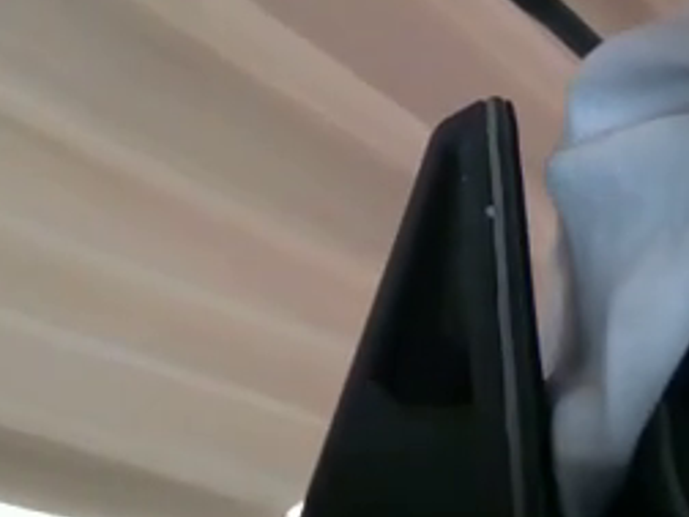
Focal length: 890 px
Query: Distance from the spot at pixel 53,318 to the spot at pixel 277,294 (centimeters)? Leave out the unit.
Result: 29.9
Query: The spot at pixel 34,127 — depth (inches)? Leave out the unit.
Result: 40.4
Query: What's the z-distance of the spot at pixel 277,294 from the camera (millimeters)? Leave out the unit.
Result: 1292
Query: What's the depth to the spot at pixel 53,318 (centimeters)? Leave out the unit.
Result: 128.7
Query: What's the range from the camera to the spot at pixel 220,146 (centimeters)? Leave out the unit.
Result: 107.5
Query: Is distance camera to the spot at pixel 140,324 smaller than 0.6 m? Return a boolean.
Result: False
